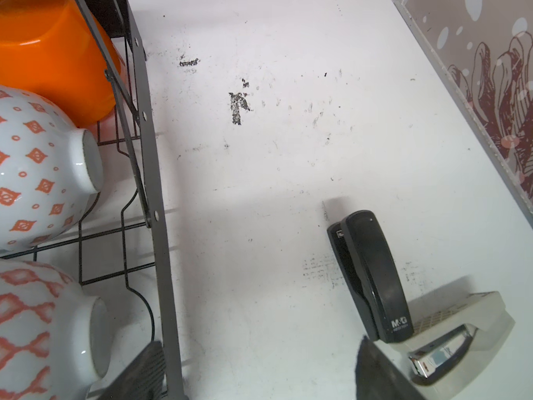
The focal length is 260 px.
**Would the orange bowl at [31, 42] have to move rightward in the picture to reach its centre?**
yes

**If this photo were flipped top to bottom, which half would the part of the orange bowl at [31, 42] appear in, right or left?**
left

